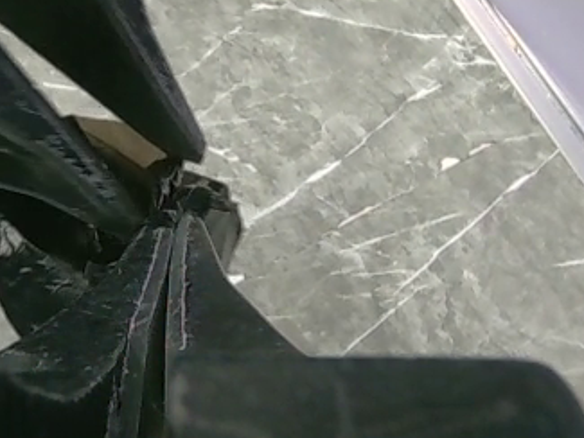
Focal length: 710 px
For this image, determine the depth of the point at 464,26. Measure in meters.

0.599

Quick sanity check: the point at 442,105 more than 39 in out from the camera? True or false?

False.

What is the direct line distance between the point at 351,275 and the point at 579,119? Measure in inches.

9.7

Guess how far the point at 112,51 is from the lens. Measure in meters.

0.166

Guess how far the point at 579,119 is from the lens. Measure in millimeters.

609

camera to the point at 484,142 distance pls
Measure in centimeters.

57.5

